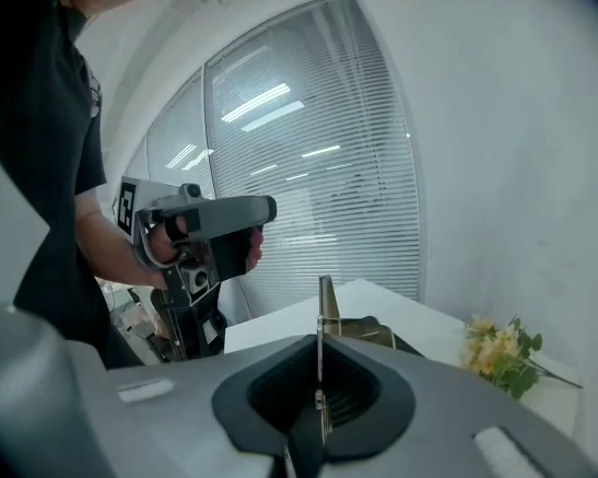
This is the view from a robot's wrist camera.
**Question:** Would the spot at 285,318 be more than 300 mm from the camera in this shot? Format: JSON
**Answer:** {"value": true}

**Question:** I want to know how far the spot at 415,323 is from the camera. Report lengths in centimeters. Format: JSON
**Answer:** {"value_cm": 33}

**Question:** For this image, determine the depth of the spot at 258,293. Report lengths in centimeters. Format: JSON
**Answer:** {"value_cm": 111}

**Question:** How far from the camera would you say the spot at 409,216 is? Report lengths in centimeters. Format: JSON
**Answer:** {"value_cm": 60}

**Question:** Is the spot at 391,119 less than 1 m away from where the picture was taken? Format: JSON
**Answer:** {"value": true}

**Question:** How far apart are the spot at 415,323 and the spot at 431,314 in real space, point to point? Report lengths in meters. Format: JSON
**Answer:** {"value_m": 0.05}

